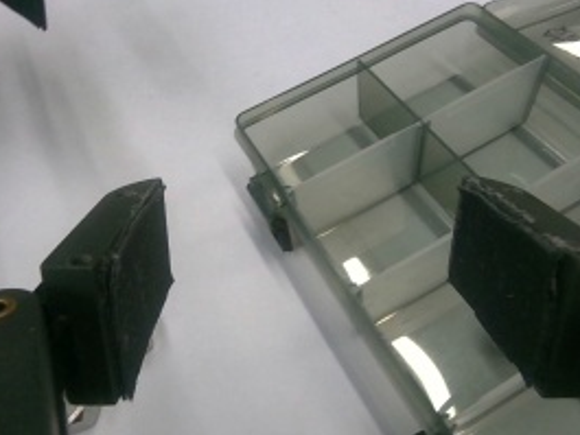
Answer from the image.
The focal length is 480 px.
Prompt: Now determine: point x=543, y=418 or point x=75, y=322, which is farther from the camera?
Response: point x=543, y=418

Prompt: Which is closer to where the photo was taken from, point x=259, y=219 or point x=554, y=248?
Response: point x=554, y=248

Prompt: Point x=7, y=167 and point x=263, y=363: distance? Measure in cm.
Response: 19.6

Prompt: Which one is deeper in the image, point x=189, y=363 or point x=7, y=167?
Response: point x=7, y=167

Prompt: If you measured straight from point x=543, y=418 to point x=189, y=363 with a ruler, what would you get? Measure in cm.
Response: 13.4

